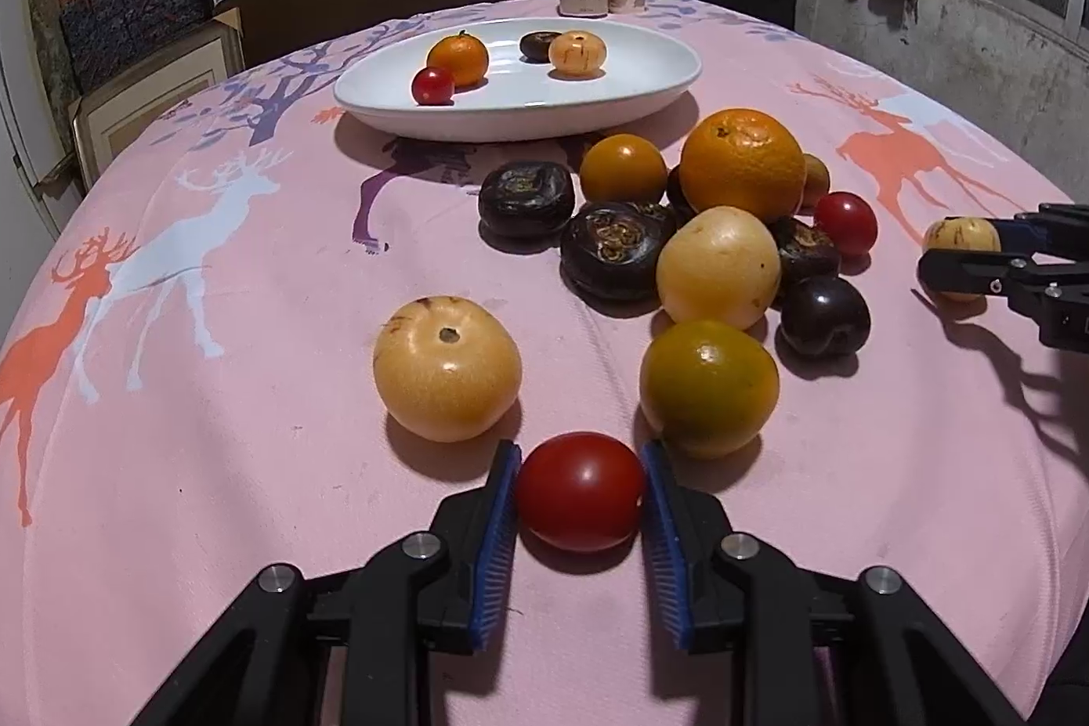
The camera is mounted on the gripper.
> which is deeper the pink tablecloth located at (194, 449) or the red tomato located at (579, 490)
My answer is the pink tablecloth.
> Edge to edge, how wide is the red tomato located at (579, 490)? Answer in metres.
The red tomato located at (579, 490): about 0.029 metres.
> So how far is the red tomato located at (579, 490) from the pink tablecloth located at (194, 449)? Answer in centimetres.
I'd say 13.1 centimetres.
